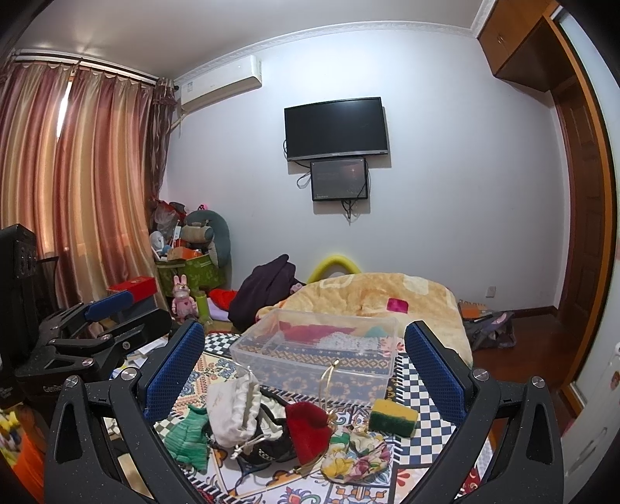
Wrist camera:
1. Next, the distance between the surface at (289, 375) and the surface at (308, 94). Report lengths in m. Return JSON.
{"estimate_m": 1.92}
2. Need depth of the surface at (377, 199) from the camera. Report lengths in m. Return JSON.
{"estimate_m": 1.61}
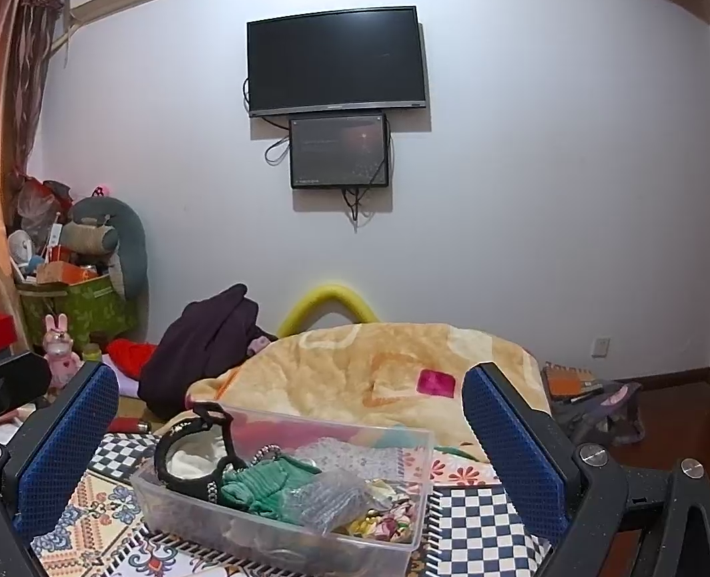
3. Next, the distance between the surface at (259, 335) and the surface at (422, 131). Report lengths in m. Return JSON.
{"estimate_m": 1.03}
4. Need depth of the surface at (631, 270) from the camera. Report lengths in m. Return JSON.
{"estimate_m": 1.61}
